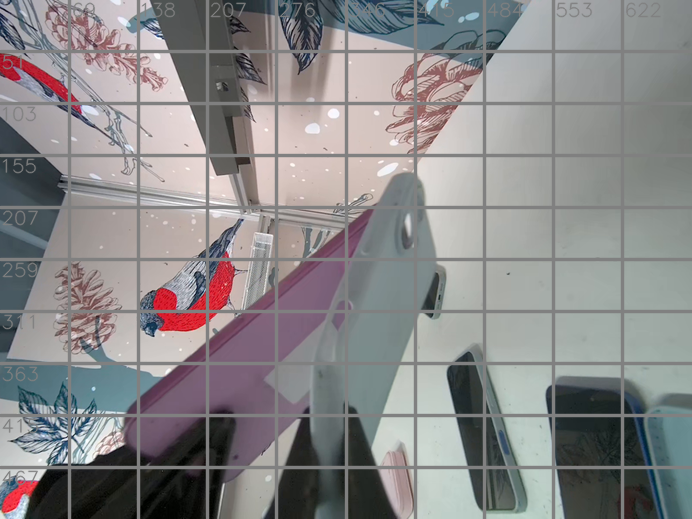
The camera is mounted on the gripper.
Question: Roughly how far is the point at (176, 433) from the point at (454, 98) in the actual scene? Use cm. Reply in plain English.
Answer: About 56.7 centimeters, straight-line.

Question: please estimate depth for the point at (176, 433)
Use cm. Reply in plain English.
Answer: Estimated at 11.8 centimeters.

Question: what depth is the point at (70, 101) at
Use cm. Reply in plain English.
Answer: About 56.1 centimeters.

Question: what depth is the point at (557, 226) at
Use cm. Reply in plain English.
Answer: The camera is 29.0 centimeters from the point at (557, 226).

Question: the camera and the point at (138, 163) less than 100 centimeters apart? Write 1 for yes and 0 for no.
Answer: 1

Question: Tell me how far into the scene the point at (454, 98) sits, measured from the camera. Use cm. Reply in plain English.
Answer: Roughly 50.7 centimeters.

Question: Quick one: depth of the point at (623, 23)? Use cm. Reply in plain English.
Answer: Looks like 24.9 centimeters.

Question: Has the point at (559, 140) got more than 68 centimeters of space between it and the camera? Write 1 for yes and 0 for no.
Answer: 0

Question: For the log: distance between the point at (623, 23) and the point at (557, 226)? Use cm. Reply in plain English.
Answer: Around 15.7 centimeters, point to point.

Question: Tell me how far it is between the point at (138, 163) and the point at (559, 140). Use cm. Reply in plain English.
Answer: Best guess: 88.2 centimeters.

